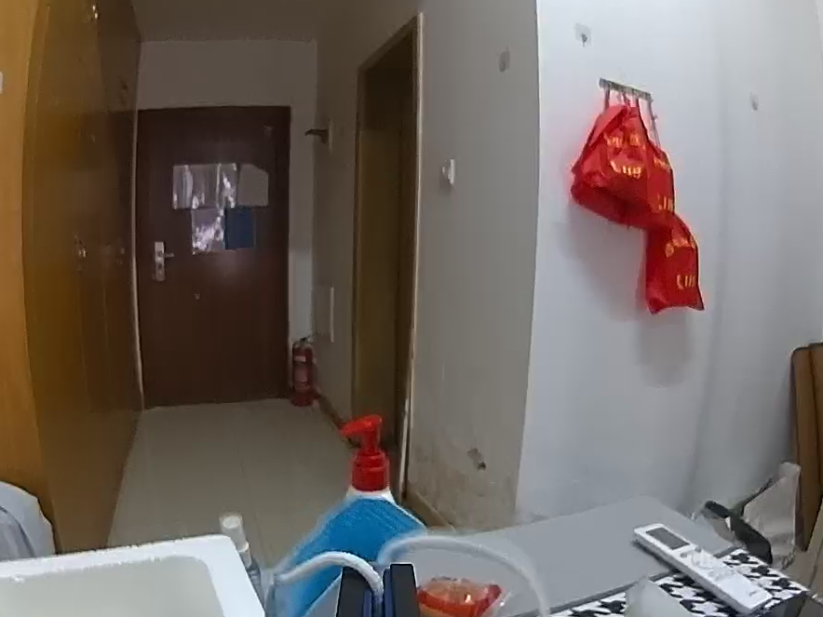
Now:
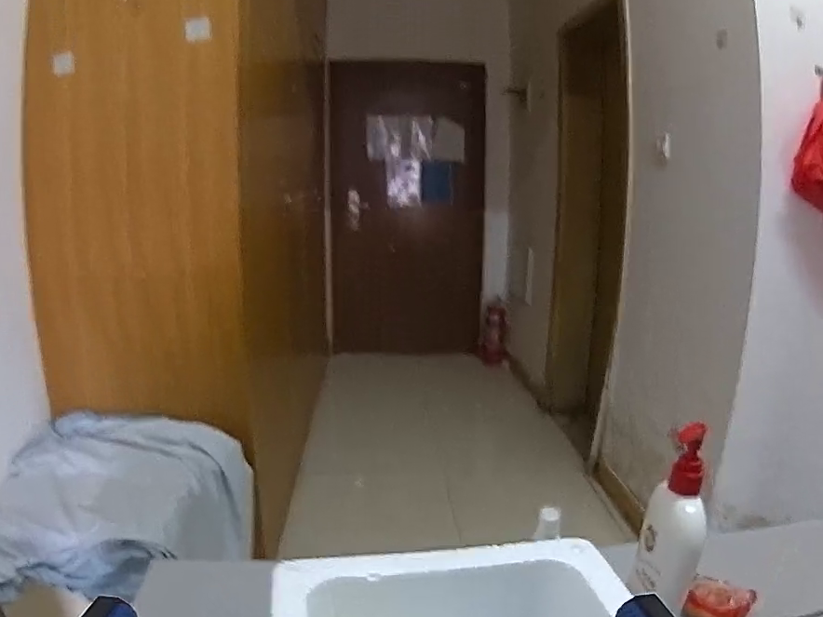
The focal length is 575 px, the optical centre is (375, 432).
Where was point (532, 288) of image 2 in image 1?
[335, 326]
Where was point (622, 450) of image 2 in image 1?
[427, 475]
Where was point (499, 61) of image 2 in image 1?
[303, 103]
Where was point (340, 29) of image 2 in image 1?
[150, 77]
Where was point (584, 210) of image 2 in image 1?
[381, 244]
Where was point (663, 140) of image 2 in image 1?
[448, 166]
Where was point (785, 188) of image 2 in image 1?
[566, 199]
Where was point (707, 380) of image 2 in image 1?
[498, 394]
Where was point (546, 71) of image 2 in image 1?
[346, 109]
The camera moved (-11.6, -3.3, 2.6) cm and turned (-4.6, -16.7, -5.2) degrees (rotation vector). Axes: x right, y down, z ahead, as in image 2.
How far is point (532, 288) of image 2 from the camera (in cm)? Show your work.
Same point in image 1: (335, 326)
Lens distortion: too large to triangulate
Estimated depth ~ 313.6 cm
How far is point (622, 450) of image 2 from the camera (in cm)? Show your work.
Same point in image 1: (427, 475)
Lens distortion: too large to triangulate
Estimated depth ~ 203.7 cm
